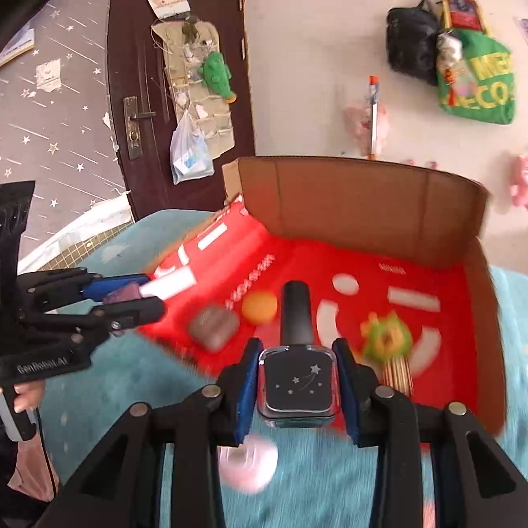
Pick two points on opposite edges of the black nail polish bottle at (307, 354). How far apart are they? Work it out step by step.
Physical size ≈ 3.1 cm
Endpoints: (261, 354), (335, 354)
Size in the image = 335 − 261 = 74 px
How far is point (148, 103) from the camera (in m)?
0.65
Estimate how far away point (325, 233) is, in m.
0.37
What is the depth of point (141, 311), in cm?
13.7
